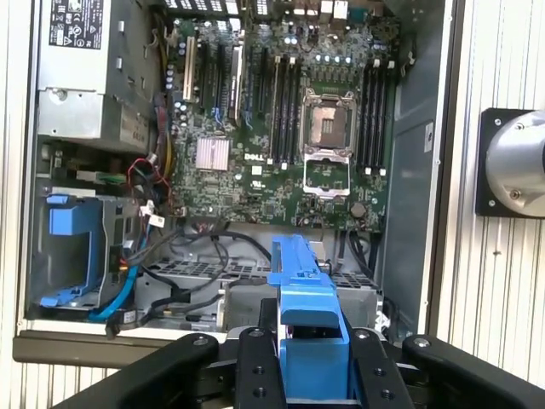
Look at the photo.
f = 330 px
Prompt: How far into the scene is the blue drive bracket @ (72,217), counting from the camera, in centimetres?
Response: Approximately 33.7 cm.

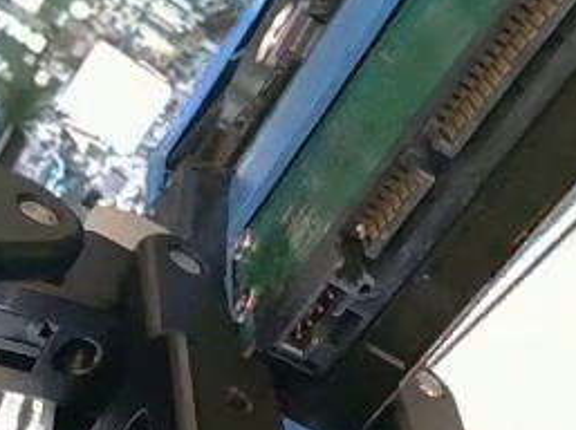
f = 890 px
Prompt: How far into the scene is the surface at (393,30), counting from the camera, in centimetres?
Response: Approximately 11.9 cm.

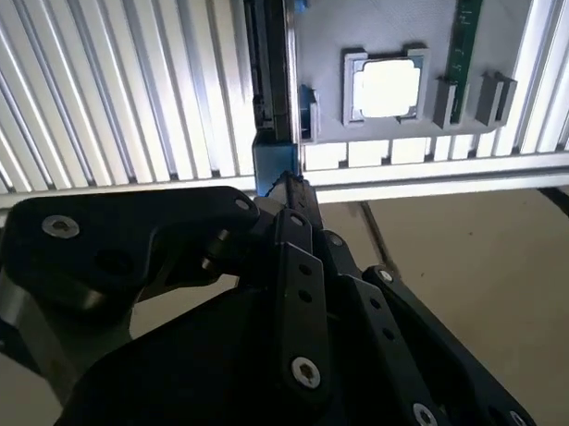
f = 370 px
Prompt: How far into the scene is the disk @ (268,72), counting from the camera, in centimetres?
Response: Approximately 15.0 cm.

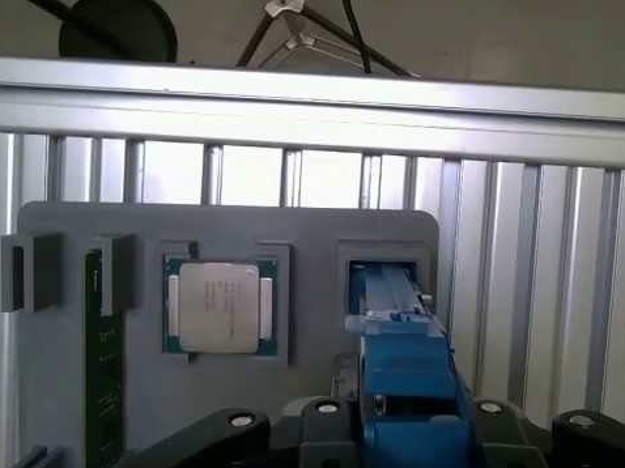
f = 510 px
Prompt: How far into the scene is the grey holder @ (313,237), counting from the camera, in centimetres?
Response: Approximately 24.7 cm.

